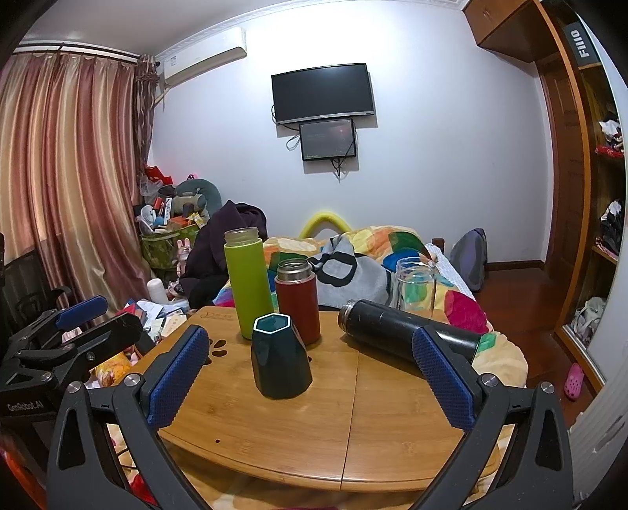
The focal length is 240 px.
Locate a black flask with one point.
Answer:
[408,332]

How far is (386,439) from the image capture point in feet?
0.62

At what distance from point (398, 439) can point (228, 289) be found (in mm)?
720

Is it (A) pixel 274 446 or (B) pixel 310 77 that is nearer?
(A) pixel 274 446

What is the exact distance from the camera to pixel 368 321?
32.3 cm

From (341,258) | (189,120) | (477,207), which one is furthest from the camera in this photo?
(189,120)

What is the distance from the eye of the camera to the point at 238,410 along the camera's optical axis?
0.24 meters

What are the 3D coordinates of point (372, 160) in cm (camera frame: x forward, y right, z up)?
(167.0, 47.9, 75.1)

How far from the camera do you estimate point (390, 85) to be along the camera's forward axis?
1.41m

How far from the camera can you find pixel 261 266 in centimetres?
37.5

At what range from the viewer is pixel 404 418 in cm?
21.0

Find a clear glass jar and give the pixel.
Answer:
(415, 286)

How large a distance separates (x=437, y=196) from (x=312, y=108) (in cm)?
115.5

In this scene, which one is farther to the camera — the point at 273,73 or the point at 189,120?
the point at 189,120

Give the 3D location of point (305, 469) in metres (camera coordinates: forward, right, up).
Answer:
(0.165, -0.003, -0.195)

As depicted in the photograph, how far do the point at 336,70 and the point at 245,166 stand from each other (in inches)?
42.43

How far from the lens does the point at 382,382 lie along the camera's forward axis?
27.0 centimetres

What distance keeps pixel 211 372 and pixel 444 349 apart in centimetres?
33.1

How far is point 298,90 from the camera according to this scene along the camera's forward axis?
1.50 metres
